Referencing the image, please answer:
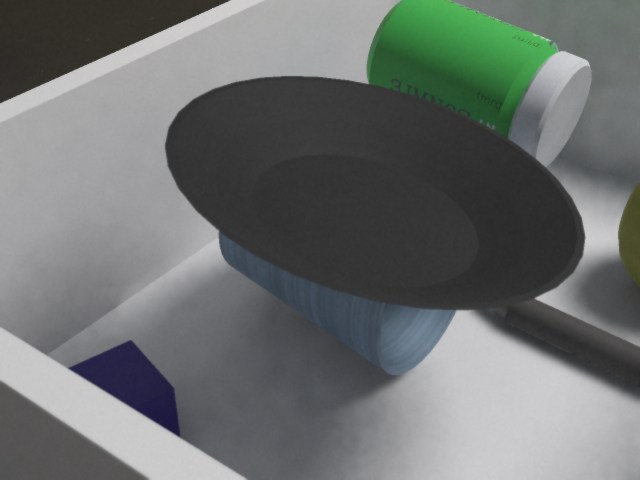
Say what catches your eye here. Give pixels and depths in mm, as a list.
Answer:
- plate (375, 193): 359 mm

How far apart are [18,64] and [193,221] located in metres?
0.29

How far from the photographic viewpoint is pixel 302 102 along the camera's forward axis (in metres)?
0.38

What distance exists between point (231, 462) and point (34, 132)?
15.3cm

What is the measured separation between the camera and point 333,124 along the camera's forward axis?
1.260ft

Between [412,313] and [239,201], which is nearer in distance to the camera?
[239,201]

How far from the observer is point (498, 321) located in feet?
1.44

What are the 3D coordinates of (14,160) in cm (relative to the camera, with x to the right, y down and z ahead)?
(-12.1, -3.1, 36.9)

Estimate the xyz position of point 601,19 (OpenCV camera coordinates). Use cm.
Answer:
(15.3, -12.0, 50.7)

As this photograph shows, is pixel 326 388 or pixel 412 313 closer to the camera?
pixel 326 388

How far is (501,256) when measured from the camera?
33.3 centimetres

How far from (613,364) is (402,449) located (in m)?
0.10

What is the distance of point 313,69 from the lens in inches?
20.28

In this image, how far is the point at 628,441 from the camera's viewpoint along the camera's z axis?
378 millimetres

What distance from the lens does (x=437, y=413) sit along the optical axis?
39.2 cm

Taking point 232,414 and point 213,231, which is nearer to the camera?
point 232,414

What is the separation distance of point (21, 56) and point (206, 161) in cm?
42.2

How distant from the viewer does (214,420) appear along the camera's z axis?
1.276ft
